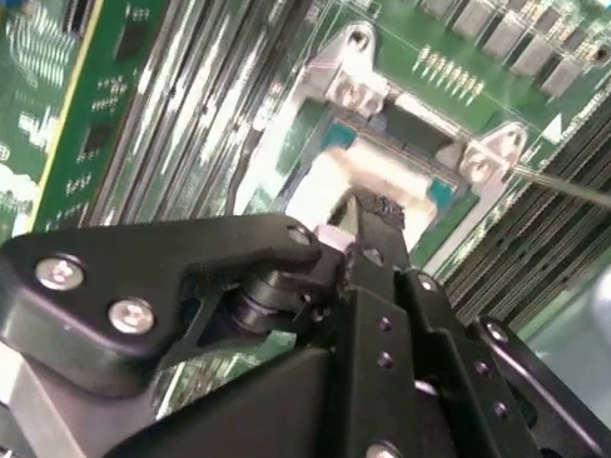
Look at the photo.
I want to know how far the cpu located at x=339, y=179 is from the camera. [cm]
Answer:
15.5 cm, roughly.
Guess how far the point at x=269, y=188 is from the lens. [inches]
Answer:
Close to 6.5 in.
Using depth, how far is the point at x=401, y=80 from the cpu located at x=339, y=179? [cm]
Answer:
My estimate is 3.4 cm.
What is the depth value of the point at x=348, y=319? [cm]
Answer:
I'd say 8.8 cm.
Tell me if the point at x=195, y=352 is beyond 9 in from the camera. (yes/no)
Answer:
No
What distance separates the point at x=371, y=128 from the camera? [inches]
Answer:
Roughly 5.9 in from the viewpoint.
